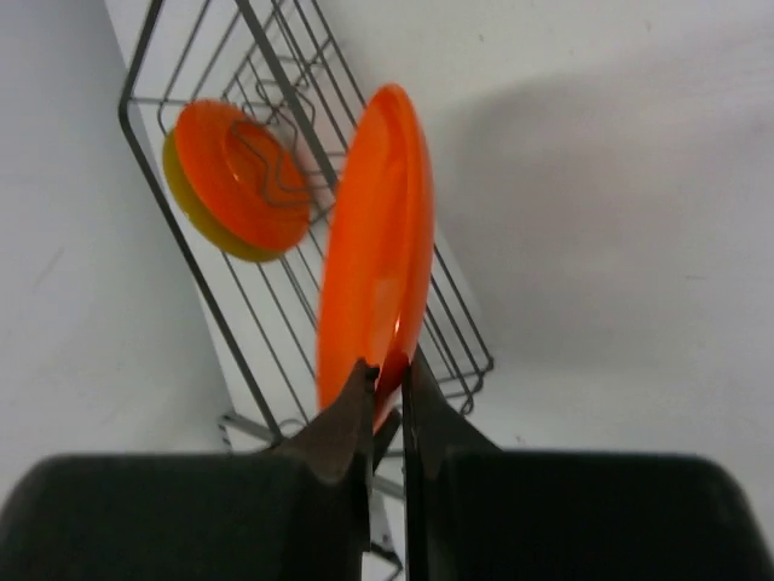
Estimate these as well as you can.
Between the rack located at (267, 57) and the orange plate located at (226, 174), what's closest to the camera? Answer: The rack
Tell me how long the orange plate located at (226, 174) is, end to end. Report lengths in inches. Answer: 5.5 inches
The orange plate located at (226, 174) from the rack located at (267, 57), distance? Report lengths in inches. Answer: 4.1 inches
